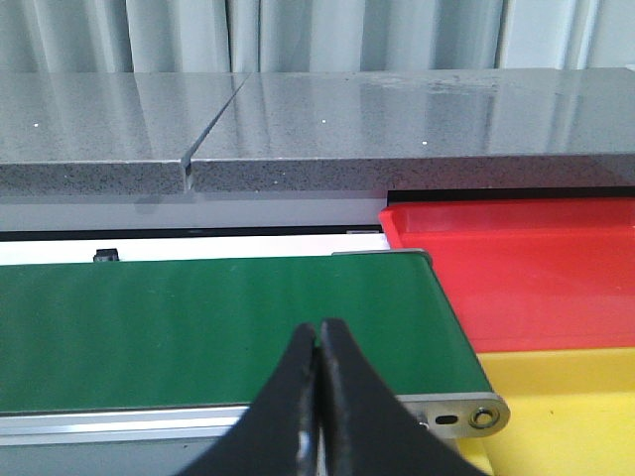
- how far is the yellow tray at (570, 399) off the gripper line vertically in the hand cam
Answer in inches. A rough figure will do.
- 6in down
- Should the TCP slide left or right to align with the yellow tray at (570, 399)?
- right
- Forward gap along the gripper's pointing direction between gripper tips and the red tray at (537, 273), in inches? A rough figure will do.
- about 13in
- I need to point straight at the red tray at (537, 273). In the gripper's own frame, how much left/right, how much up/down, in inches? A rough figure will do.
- 8in to the right / 6in down
